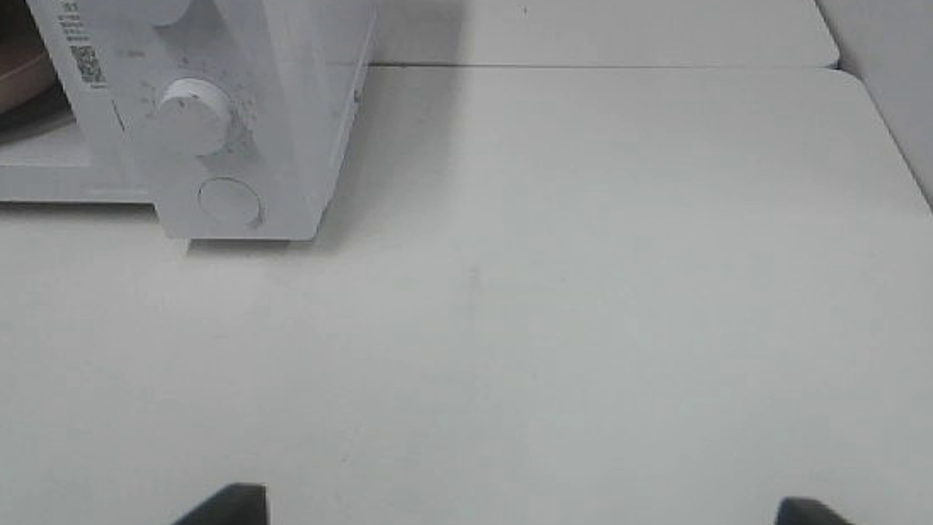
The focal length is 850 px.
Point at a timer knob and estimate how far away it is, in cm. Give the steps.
Position in the image: (194, 113)
Opposite edges: (194, 79), (194, 154)
Apparent size = 154 - 79 = 75 px
True size ≈ 3.9 cm
Distance = focal length × true size / apparent size = 850 × 3.9 / 75 = 44.2 cm
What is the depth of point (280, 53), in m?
0.45
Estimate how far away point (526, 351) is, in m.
0.48
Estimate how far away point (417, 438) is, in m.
0.44
